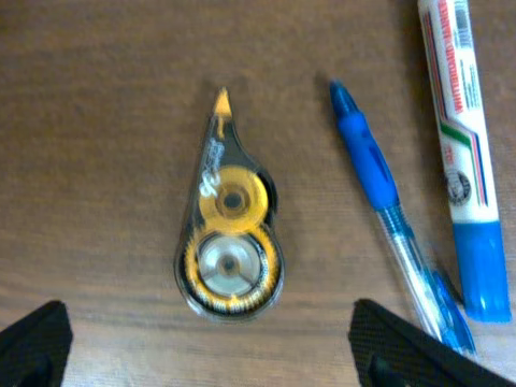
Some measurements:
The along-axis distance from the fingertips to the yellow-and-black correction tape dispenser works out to 5 centimeters.
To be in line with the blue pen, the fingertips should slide 9 centimeters to the right.
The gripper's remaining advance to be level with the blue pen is 3 centimeters.
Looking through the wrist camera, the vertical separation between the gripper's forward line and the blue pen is 4 centimeters down.
